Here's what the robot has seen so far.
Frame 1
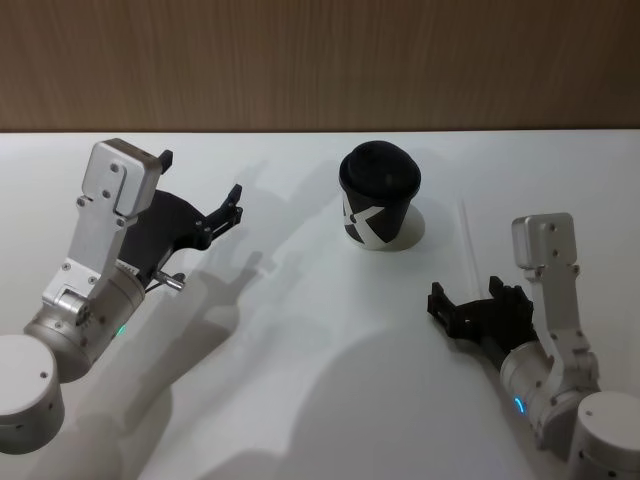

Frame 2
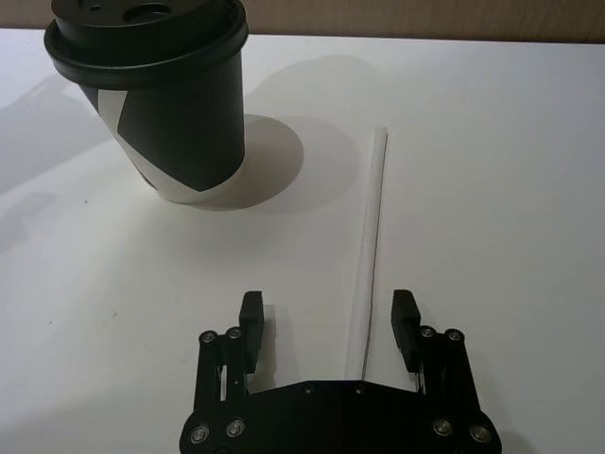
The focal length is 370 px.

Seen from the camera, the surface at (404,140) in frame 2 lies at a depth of 26 cm.
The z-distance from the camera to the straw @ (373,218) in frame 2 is 22 cm.
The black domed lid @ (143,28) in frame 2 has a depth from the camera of 14 cm.
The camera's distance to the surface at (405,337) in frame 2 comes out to 15 cm.
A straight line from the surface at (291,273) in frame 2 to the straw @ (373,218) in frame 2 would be 6 cm long.
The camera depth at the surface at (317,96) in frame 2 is 30 cm.
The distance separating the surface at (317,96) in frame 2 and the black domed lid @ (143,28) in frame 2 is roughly 17 cm.
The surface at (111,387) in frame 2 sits 16 cm from the camera.
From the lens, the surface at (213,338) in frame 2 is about 15 cm away.
